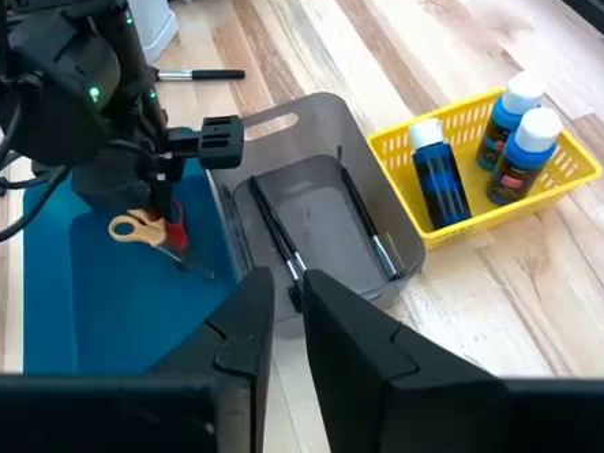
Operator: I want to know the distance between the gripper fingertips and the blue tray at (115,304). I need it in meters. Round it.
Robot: 0.36 m
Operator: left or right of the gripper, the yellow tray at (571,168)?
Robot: Right
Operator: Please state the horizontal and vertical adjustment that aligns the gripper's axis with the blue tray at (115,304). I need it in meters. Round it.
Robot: 0.14 m to the left; 0.18 m down
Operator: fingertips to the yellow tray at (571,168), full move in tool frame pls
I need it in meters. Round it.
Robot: 0.26 m to the right; 0.04 m down; 0.26 m forward
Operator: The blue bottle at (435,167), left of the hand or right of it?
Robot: Right
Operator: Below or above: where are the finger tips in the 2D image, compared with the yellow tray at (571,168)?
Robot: Below
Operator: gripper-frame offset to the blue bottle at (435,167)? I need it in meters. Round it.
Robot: 0.15 m to the right; 0.04 m down; 0.27 m forward
